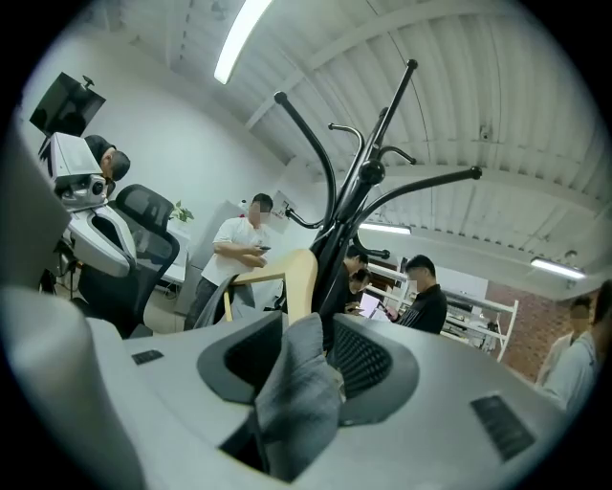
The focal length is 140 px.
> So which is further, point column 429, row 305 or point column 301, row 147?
point column 301, row 147
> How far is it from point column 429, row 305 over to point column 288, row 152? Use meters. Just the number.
2.73
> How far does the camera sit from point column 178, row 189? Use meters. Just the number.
1.39
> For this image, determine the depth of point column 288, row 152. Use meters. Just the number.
2.26
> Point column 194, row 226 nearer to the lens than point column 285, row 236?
yes
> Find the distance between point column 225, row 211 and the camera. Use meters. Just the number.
1.44
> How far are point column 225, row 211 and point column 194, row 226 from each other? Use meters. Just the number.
0.64
